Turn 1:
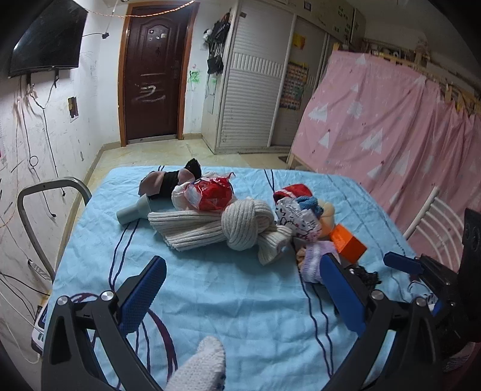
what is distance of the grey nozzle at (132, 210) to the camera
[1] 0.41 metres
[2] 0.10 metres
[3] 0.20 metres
3
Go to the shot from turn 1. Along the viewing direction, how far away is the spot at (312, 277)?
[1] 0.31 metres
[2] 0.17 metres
2
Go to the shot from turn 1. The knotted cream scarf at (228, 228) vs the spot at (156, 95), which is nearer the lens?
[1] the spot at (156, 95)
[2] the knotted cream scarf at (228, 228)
2
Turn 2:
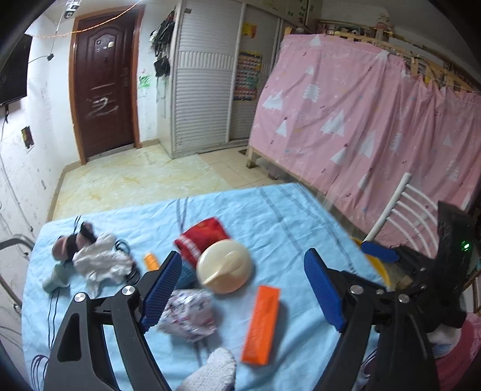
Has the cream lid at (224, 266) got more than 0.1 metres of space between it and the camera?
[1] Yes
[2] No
1
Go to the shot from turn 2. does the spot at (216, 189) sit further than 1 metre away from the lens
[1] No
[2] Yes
2
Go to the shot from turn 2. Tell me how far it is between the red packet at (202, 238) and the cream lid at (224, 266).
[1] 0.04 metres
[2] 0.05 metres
2
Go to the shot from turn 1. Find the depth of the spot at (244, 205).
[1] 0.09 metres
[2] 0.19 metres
2
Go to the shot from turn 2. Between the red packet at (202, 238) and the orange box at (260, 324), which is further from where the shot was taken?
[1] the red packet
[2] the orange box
1
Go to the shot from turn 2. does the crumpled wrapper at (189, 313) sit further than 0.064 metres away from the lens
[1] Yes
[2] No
1
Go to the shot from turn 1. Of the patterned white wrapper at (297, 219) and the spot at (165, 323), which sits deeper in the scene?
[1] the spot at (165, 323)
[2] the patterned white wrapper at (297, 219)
2
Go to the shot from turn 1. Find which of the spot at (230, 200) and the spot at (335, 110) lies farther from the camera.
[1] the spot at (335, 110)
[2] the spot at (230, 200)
1
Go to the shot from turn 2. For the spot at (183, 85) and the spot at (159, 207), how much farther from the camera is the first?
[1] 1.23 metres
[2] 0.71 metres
1
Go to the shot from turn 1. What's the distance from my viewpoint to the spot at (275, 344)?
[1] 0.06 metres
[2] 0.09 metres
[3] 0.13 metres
3
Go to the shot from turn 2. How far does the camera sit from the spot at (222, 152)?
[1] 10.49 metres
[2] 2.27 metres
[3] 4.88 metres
2
